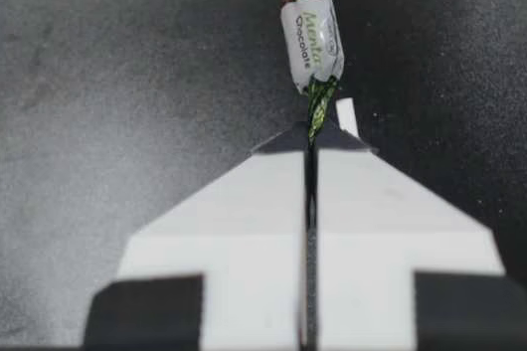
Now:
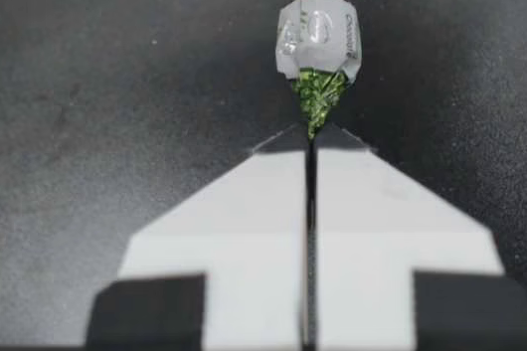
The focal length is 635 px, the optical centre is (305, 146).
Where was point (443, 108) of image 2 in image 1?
[432, 58]
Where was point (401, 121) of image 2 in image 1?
[389, 71]
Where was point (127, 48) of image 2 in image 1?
out of view
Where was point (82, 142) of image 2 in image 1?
[59, 87]
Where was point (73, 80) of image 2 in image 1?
[45, 18]
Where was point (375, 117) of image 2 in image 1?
[362, 66]
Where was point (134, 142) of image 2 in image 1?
[114, 88]
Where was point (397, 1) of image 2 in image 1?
out of view
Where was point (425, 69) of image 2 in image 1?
[414, 14]
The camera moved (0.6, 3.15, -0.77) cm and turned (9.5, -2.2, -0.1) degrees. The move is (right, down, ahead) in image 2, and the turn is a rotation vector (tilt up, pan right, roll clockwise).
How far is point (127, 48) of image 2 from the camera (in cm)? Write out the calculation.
In image 1: out of view, so can't triangulate
Depth ≈ 43.8 cm
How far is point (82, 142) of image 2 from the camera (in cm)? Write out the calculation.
In image 1: (59, 87)
Lens distortion: small
Without the rotation = (59, 87) rotated by (-9.5, 2.2, 0.1) degrees = (87, 192)
Shift in y = 192 - 142 = 50 px
Pixels from centre = 192 - 146 = 46 px
Depth = (focal length × move down - pixels from centre × move ahead) / shift = (635 × 3.15 - 46 × (-0.77)) / 50 = (2000.25 - (-35.42)) / 50 = 2035.67 / 50 = 40.7 cm
